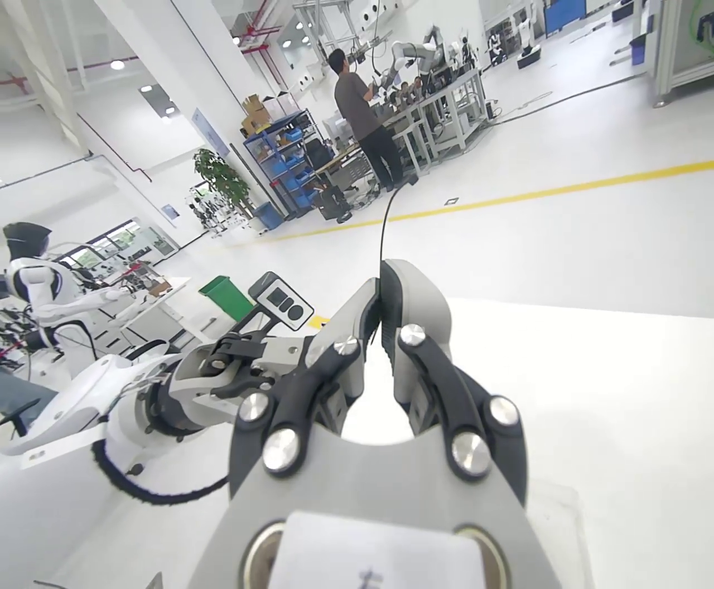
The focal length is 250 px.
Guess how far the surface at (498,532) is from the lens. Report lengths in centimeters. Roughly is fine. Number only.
5

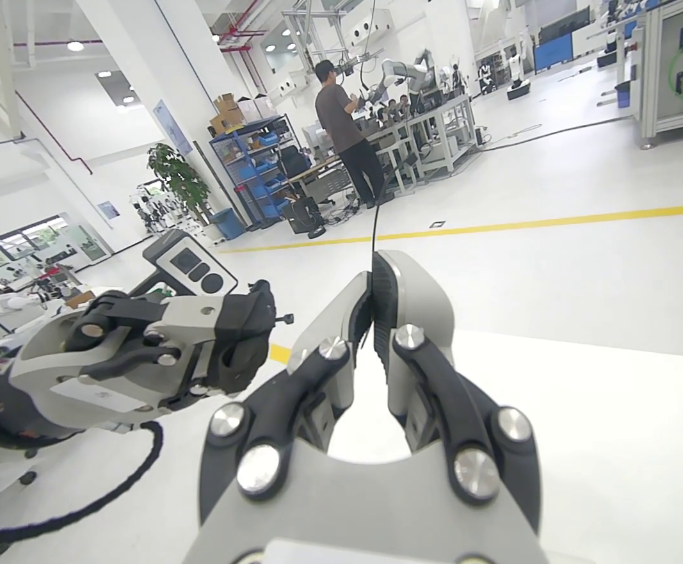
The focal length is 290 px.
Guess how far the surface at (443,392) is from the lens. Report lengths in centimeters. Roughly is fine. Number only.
7

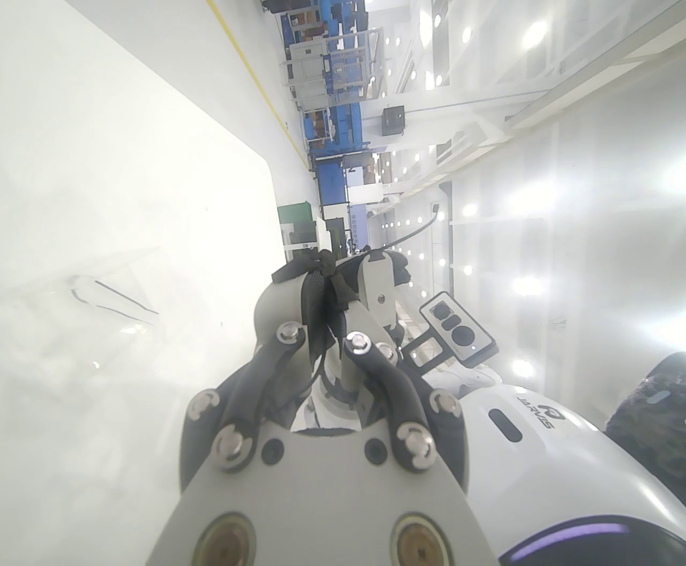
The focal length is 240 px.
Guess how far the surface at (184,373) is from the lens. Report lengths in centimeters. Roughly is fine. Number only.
33

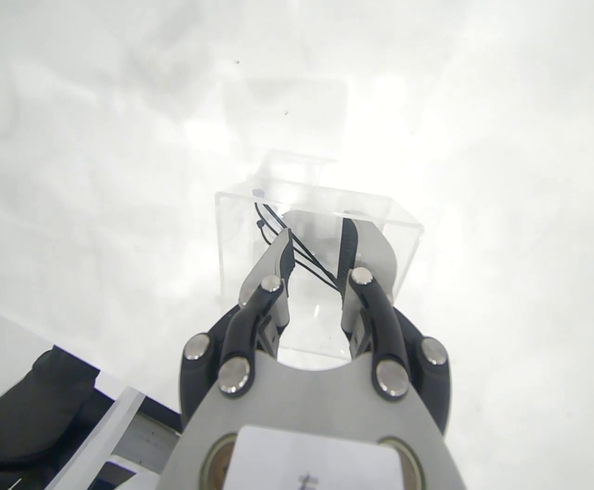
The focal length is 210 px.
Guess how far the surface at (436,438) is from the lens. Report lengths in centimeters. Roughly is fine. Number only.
5

